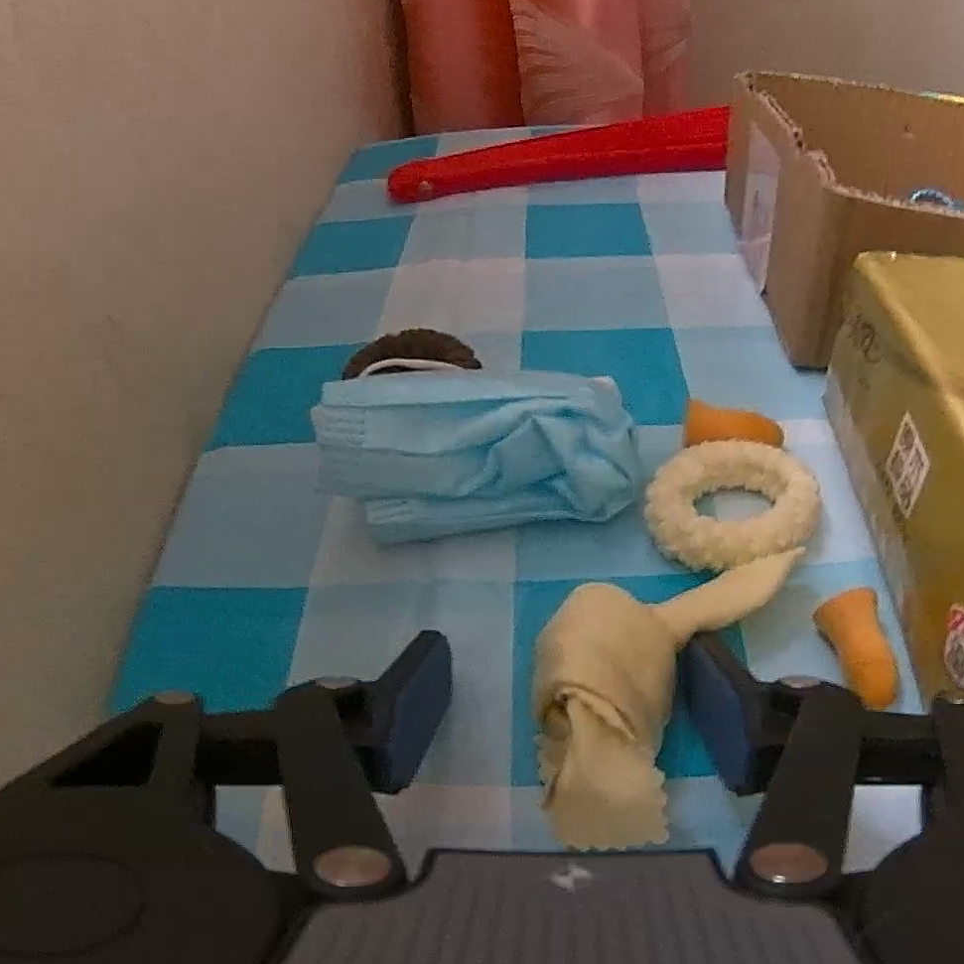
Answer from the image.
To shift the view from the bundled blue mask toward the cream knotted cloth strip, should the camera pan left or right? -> right
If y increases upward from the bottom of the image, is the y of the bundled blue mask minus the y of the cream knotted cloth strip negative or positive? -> positive
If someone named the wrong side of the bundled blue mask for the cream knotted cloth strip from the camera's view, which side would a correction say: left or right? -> right
